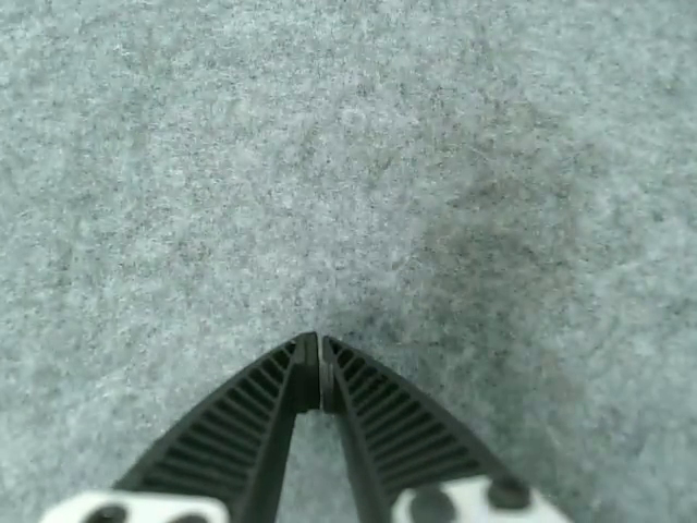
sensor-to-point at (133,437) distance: 15 cm
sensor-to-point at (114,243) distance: 17 cm
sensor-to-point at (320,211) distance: 17 cm
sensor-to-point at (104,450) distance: 15 cm
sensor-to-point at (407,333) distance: 16 cm
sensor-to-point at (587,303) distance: 16 cm
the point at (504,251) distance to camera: 17 cm
